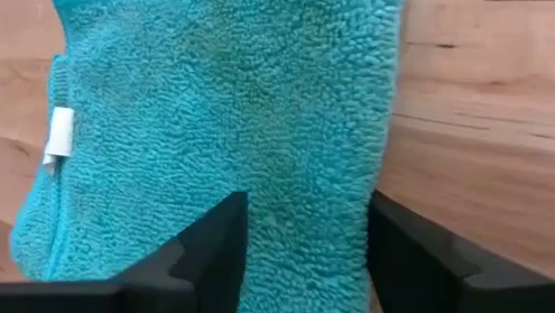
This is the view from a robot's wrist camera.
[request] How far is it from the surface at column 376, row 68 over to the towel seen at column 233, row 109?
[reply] 4.6cm
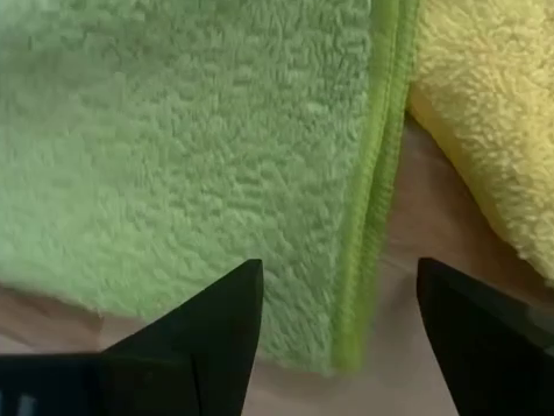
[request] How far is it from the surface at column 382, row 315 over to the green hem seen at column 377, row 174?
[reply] 4.5cm
